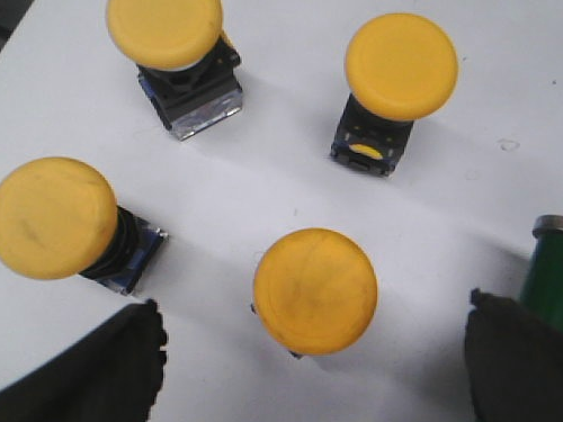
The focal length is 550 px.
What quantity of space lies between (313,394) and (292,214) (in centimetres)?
7.8

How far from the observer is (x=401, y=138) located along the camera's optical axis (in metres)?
0.217

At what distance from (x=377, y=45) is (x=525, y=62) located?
0.119 m

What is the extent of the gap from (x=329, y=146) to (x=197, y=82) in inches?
2.70

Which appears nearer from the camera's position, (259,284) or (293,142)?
(259,284)

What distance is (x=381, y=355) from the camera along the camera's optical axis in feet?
0.771

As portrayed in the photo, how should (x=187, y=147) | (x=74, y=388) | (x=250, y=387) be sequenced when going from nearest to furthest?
1. (x=74, y=388)
2. (x=250, y=387)
3. (x=187, y=147)

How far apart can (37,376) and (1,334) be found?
0.175 m

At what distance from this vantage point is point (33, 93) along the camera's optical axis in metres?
0.261

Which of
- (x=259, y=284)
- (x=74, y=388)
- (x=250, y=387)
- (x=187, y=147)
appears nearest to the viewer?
(x=74, y=388)

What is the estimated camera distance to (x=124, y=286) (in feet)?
0.731

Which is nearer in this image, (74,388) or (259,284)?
(74,388)

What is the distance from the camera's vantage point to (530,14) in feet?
0.885

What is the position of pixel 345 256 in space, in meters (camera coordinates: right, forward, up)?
(0.020, 0.170, -0.014)

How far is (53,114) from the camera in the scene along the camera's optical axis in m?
0.259

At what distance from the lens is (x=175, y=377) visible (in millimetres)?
234

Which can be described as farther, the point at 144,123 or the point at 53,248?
the point at 144,123

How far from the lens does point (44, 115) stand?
10.18 inches

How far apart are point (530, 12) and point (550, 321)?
17.1 cm

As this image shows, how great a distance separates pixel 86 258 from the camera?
17.1cm

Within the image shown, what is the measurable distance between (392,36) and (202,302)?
5.25 inches

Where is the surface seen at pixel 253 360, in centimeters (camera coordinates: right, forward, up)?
(-1.2, 23.5, -6.3)

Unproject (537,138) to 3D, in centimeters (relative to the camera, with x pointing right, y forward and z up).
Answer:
(12.1, 25.5, 3.4)
